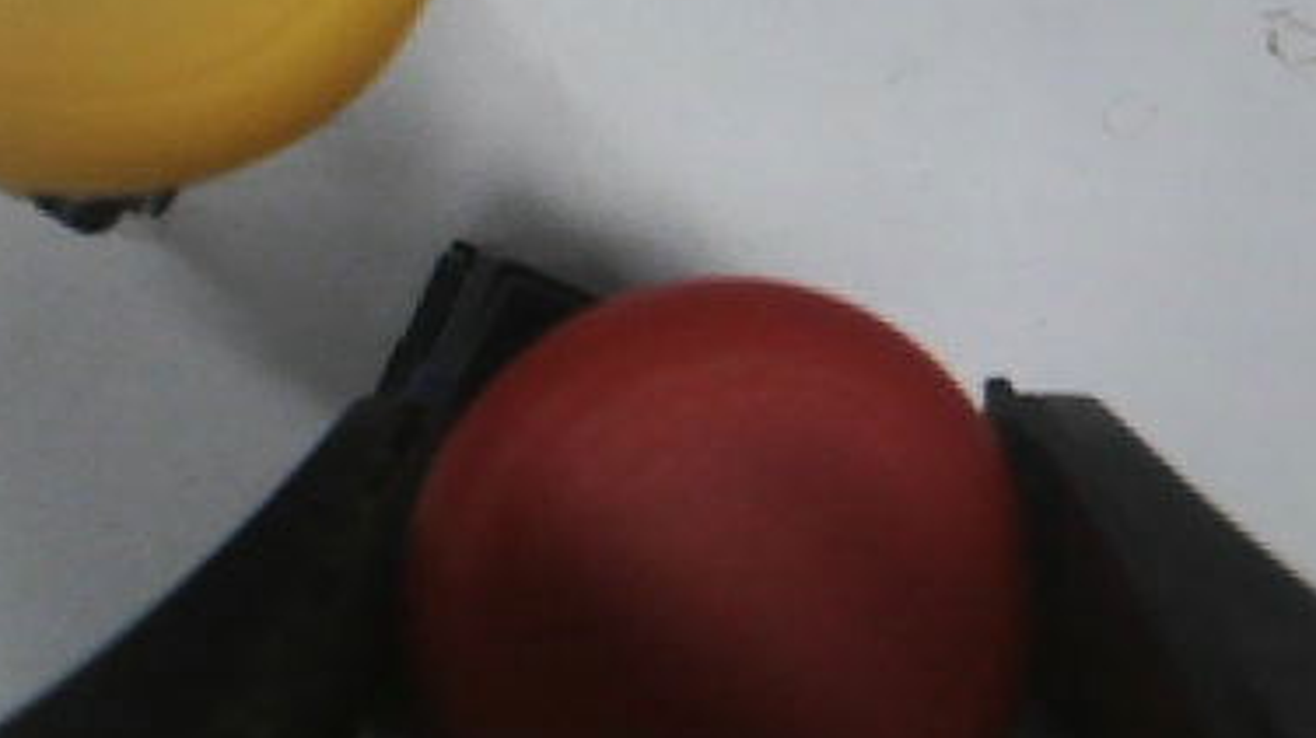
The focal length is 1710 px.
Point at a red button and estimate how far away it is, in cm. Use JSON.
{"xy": [722, 606], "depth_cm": 10.0}
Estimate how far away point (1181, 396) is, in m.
0.19
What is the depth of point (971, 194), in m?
0.19
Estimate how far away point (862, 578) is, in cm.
10.1
